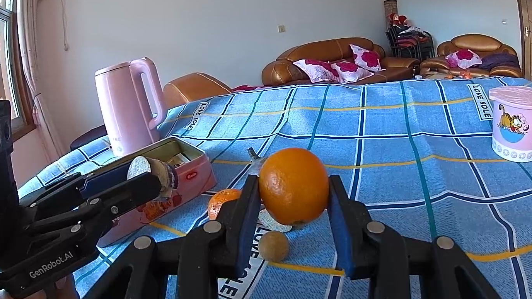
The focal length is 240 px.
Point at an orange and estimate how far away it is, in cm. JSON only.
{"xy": [293, 182], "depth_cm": 10.2}
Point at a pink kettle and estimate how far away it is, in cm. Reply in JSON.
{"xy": [130, 123], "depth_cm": 46.0}
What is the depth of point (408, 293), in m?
0.045
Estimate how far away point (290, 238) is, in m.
0.198
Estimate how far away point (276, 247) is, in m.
0.171
